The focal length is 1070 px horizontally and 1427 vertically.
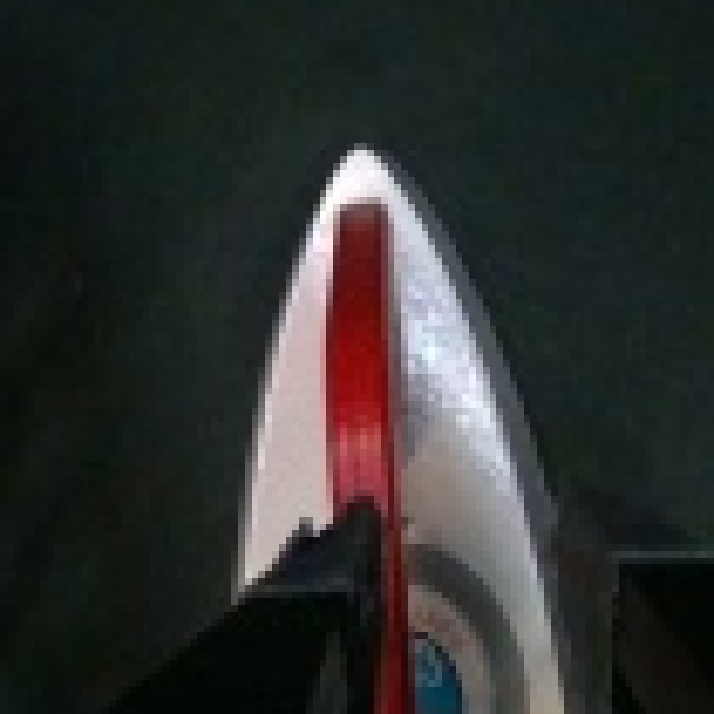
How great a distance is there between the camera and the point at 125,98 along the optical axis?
0.225 meters

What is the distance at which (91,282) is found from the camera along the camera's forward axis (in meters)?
0.219

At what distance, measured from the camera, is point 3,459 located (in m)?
0.216

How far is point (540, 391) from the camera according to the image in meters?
0.207

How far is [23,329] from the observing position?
219mm

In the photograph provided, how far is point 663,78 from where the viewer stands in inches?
8.40

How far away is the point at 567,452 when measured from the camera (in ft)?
0.671
